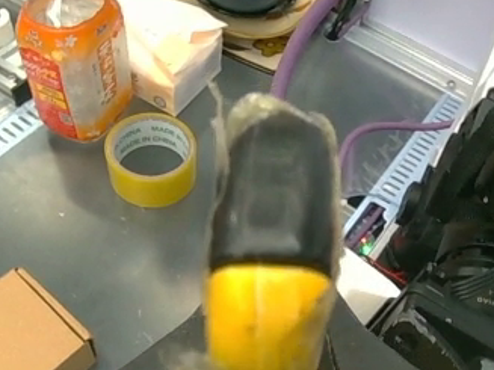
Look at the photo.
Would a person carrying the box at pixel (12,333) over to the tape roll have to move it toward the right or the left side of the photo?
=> right
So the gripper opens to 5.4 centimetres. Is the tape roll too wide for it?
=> Yes.
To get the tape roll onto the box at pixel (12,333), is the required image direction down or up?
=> down
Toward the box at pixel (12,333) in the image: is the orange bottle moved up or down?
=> down
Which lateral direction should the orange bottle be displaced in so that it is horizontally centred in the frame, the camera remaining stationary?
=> right
